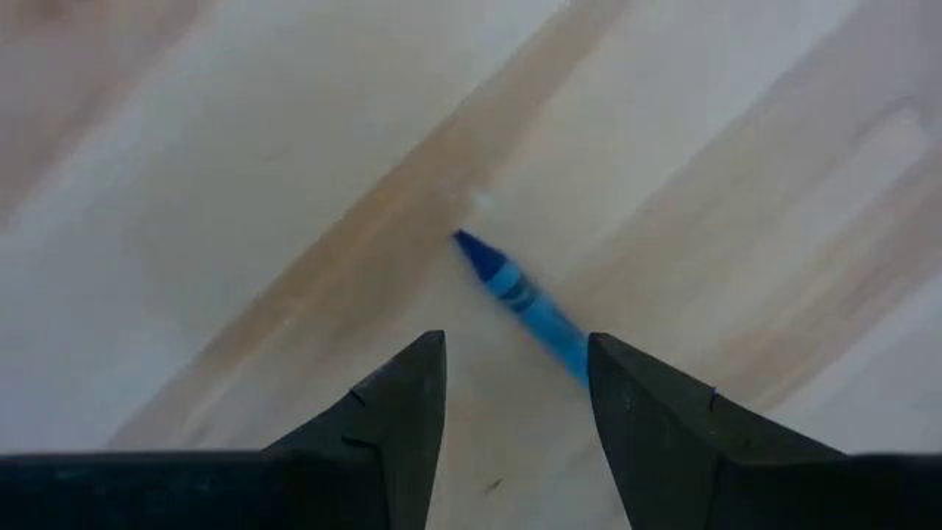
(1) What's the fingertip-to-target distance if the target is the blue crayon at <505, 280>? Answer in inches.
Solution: 0.7 in
